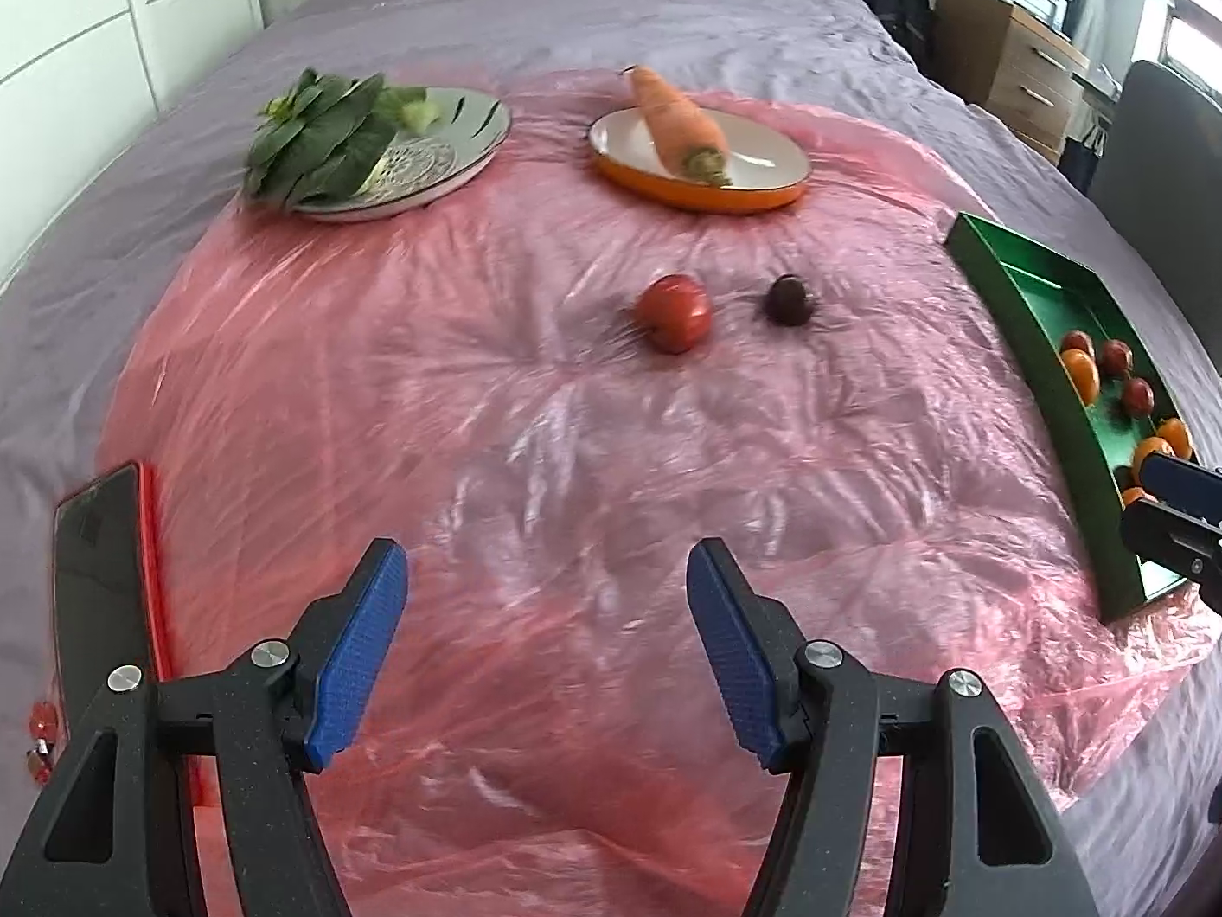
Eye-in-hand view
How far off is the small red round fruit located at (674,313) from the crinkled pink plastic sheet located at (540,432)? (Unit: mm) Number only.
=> 80
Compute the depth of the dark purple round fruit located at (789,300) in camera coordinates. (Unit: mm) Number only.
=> 237
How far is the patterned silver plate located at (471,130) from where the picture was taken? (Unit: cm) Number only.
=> 38.5
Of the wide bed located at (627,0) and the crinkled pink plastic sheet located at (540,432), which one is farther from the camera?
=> wide bed
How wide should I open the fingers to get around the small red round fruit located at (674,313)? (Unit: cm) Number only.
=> 3.6
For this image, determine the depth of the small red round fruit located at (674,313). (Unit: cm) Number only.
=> 22.6
